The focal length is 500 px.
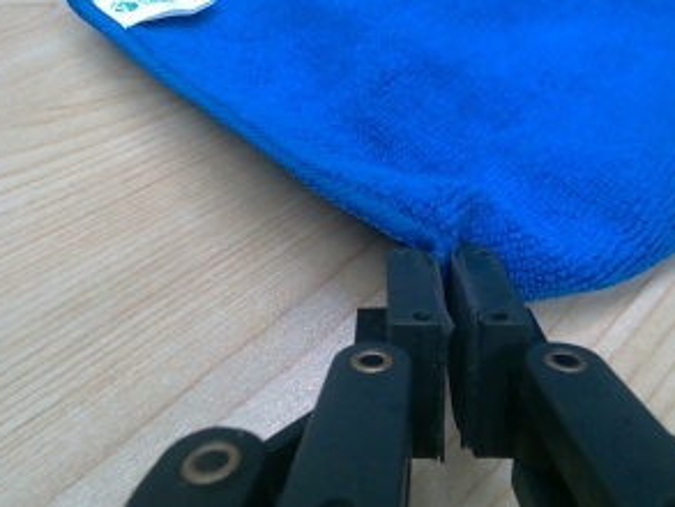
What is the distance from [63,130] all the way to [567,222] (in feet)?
0.47

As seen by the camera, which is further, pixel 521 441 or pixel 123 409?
pixel 123 409

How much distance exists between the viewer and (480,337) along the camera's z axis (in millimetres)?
73

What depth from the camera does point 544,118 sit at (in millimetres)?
138

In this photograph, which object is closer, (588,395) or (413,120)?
(588,395)

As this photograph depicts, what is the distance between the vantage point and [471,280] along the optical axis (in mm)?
85

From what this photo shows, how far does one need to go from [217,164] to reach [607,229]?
0.340ft

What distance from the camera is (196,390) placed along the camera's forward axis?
0.11m

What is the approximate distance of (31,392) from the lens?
4.49 inches

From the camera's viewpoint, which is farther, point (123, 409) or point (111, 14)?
point (111, 14)

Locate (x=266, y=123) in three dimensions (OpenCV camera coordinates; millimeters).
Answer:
(-19, -36, 141)

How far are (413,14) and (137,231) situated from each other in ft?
0.38

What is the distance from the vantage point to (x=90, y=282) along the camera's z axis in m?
0.13

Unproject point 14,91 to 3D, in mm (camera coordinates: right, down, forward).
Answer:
(-100, -51, 165)

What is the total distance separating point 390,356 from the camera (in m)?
0.07

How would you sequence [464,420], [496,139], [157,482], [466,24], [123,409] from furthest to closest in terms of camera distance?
[466,24] > [496,139] > [123,409] > [464,420] > [157,482]

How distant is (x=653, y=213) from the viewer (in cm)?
10.7

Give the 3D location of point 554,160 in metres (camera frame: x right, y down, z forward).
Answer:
(0.056, -0.024, 0.124)

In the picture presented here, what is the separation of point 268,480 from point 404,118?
0.11 meters

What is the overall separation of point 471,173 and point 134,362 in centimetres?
9.0

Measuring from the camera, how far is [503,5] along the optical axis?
173 mm

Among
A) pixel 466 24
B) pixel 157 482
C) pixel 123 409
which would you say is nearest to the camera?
pixel 157 482

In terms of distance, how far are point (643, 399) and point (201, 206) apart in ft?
0.39
